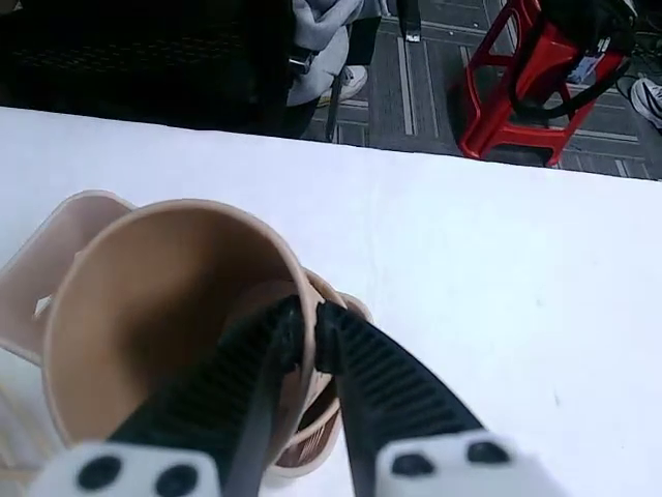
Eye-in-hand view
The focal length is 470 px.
1. how far away is the grey floor seen at (x=434, y=72) from the camera in this shot
Answer in a sentence.
The grey floor seen at (x=434, y=72) is at a depth of 159.2 cm.
2. How far off is pixel (x=649, y=235) from whoever took this picture? Answer in a sentence.
The camera sees pixel (x=649, y=235) at a depth of 43.3 cm.
3. Depth estimate for pixel (x=331, y=464), please. Answer in a sentence.
The camera depth at pixel (x=331, y=464) is 31.2 cm.
4. I'd like the distance from the camera to pixel (x=428, y=356). Answer in a sentence.
The depth of pixel (x=428, y=356) is 35.4 cm.
5. Checking: how far is pixel (x=343, y=134) from my camera right now? Answer in a sentence.
Measured from the camera, pixel (x=343, y=134) is 141.9 cm away.
6. What's the z-distance of pixel (x=422, y=136) from the camera? Answer in a sentence.
As far as I can tell, pixel (x=422, y=136) is 144.6 cm from the camera.
7. Camera-to-pixel (x=503, y=386) range? Answer in a sentence.
The estimated depth of pixel (x=503, y=386) from the camera is 35.0 cm.
